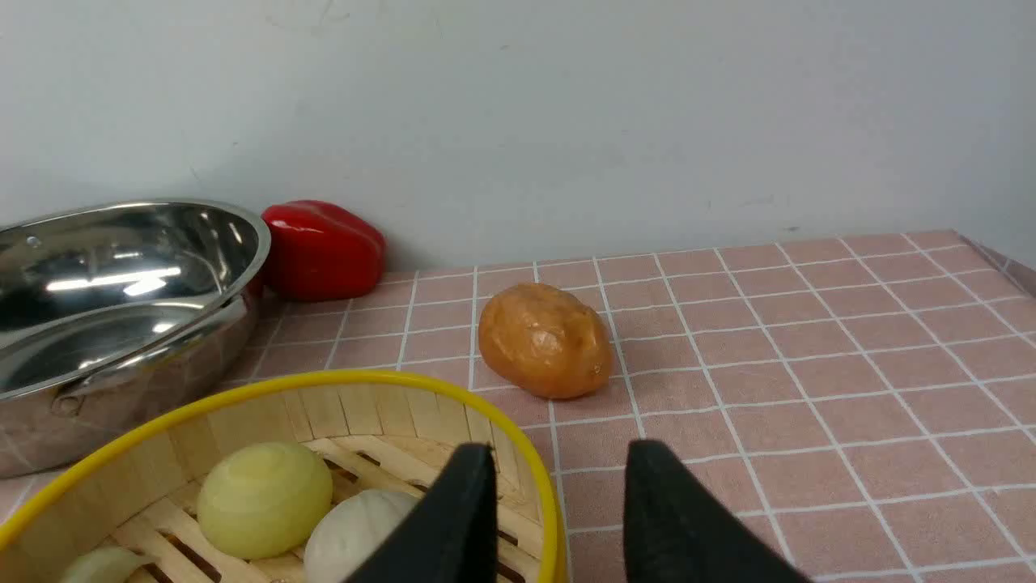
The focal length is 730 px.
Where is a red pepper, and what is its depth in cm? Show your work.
Location: (325, 264)
Opposite edges: (322, 201), (327, 299)
Apparent size = √((327 - 322)² + (299 - 201)²) = 98 px
Real size ≈ 7.5 cm
Depth = focal length × real size / apparent size = 730 × 7.5 / 98 = 55.9 cm
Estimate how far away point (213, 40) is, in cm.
52.3
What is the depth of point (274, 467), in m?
0.328
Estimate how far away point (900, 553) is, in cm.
32.0
